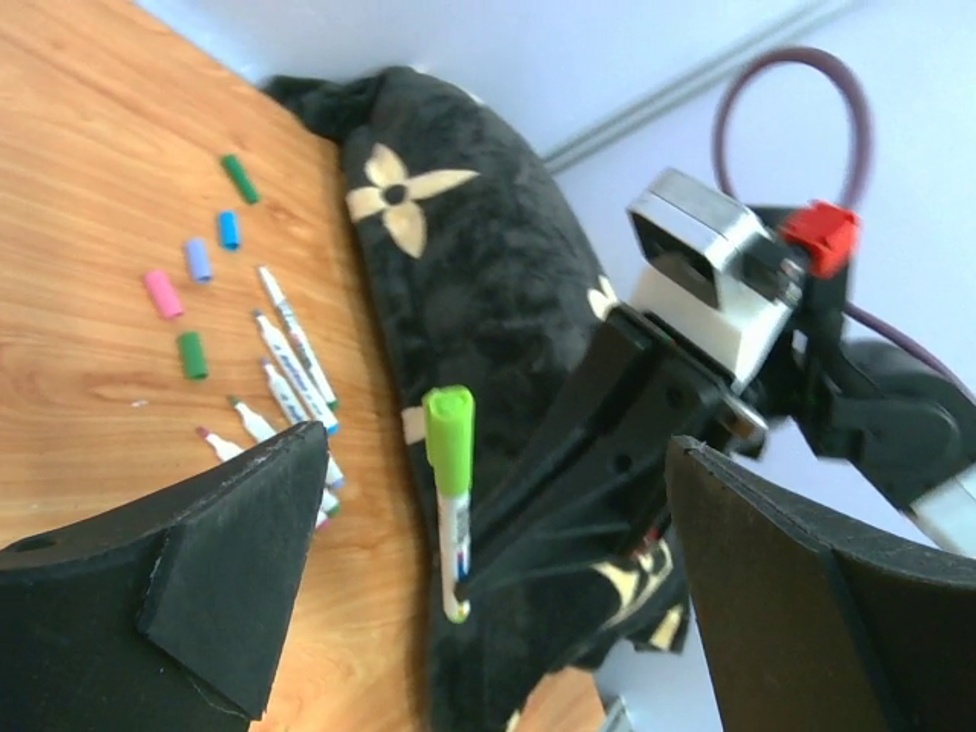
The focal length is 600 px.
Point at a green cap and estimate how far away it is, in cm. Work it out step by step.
Location: (449, 407)
Edge pixels: (426, 441), (473, 441)
Size in the image = 473 - 426 = 47 px
Physical size ≈ 1.3 cm
Depth = focal length · physical size / size in the image = 600 · 1.3 / 47 = 16.6 cm
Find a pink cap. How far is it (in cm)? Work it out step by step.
Location: (160, 288)
Edge pixels: (151, 270), (174, 317)
Size in the image = √((174 - 151)² + (317 - 270)²) = 52 px
Physical size ≈ 3.3 cm
Depth = focal length · physical size / size in the image = 600 · 3.3 / 52 = 38.1 cm
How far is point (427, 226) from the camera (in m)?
0.579
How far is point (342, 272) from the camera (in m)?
0.592
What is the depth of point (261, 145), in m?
0.554
